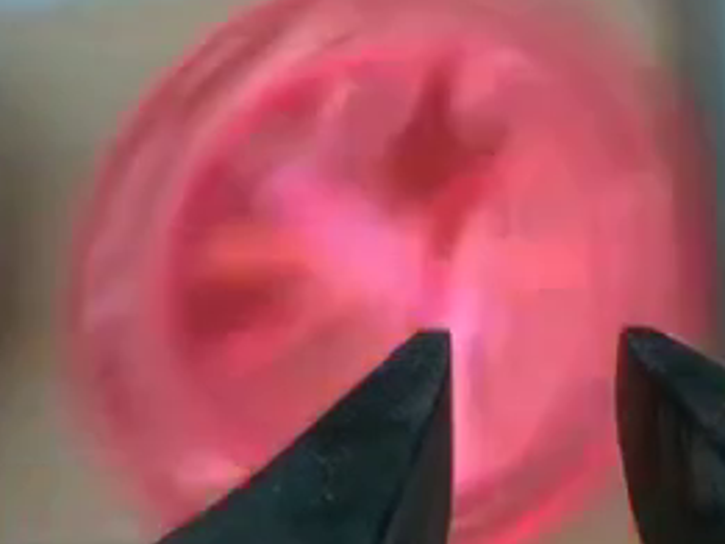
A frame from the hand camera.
The z-distance from the camera to the hot pink plate located at (368, 240) is 0.24m.
Point (168, 259) sits 0.24m from the camera.
The estimated depth of point (129, 306) from the camera is 0.25m.
Of point (604, 290) and point (337, 109), nearest the camera position is point (604, 290).
From the lens, point (615, 140) is about 0.22m away.
The depth of point (159, 278) is 0.24m.
